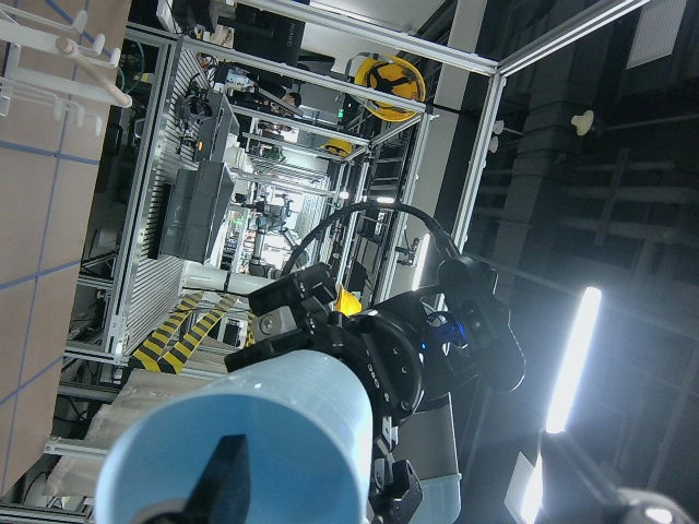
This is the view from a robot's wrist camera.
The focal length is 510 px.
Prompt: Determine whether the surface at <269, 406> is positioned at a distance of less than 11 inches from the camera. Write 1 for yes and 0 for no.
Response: 1

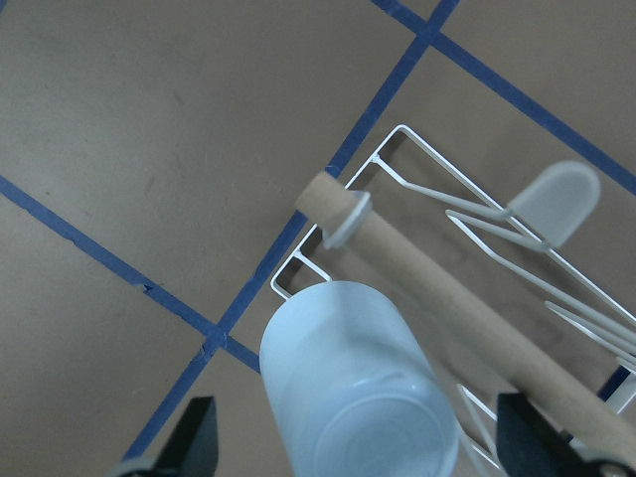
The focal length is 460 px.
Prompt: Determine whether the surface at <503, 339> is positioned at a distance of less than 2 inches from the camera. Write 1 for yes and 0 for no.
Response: 0

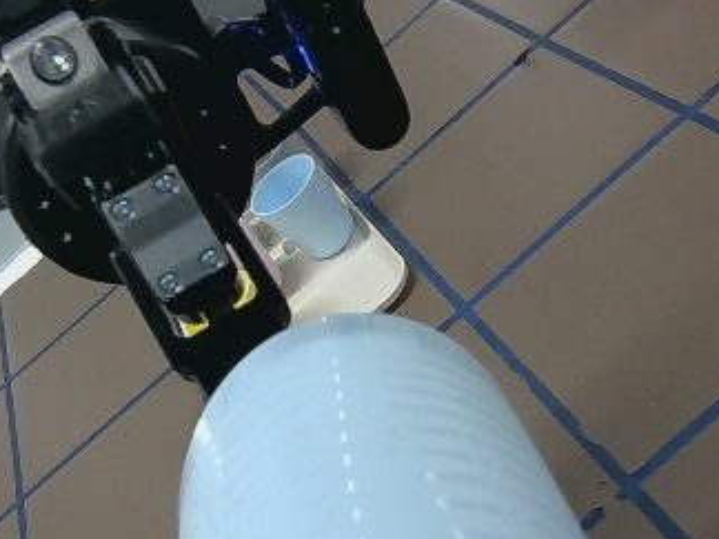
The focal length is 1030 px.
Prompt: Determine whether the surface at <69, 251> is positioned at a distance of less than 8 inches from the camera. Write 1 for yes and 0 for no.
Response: 0

